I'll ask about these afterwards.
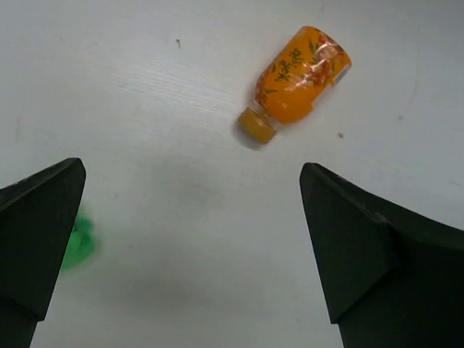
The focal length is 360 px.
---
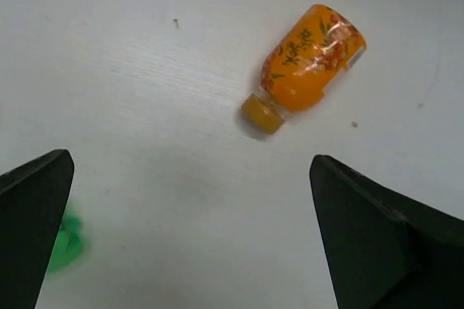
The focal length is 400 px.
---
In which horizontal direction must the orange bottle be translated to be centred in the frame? left
